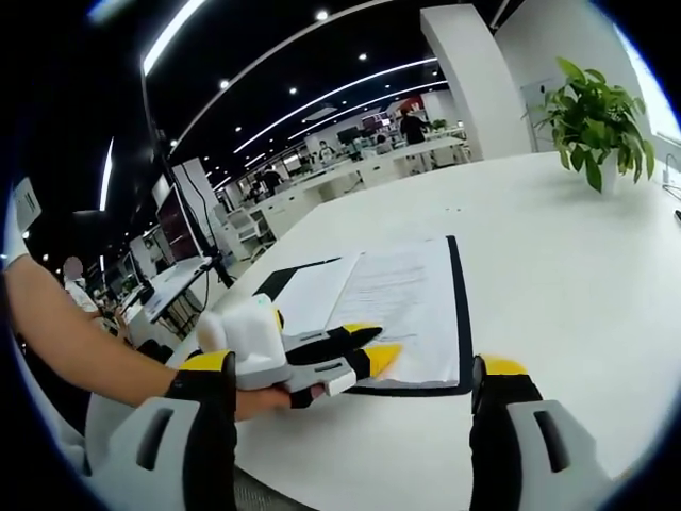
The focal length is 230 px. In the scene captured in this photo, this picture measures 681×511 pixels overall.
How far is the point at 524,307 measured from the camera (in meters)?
0.210

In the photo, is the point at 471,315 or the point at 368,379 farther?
the point at 471,315

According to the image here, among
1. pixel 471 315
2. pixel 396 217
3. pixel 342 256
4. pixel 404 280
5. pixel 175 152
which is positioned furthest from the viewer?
pixel 175 152

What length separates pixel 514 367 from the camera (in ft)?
0.329

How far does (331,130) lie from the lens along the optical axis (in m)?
5.650

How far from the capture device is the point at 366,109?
533.1 cm

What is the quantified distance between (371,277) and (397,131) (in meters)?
5.114

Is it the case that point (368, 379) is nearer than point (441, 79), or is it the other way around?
point (368, 379)

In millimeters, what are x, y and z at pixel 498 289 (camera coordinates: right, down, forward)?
(201, 37, 255)

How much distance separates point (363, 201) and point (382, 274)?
23.86 inches

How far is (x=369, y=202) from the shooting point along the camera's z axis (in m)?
0.868

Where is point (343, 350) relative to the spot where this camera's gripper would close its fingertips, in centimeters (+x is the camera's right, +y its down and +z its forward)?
(-1.2, 4.3, 12.3)

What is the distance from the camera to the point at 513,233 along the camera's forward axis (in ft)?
1.102

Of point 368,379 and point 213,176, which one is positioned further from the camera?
point 213,176

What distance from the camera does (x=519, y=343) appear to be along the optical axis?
0.582 ft

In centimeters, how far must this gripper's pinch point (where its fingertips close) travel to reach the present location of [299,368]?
9.4

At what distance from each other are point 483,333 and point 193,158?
583.8 centimetres

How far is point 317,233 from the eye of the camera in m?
0.778

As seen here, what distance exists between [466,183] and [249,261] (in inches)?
132.70

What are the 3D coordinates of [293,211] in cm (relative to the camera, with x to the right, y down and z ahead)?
(-71.3, -63.3, 272.9)

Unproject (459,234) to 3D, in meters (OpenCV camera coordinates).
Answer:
(0.219, -0.053, 0.411)

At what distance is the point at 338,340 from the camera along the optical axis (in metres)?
0.248

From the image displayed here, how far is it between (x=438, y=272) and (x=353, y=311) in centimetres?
14.3

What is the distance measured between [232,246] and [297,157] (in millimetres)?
3475

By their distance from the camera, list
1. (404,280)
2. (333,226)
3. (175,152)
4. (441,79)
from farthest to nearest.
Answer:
(441,79) > (175,152) > (333,226) > (404,280)

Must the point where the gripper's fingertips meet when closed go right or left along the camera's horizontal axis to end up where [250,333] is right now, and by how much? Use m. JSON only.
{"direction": "left", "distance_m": 0.081}

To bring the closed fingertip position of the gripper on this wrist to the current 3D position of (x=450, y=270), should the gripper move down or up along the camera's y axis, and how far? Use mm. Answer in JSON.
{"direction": "up", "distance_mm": 47}
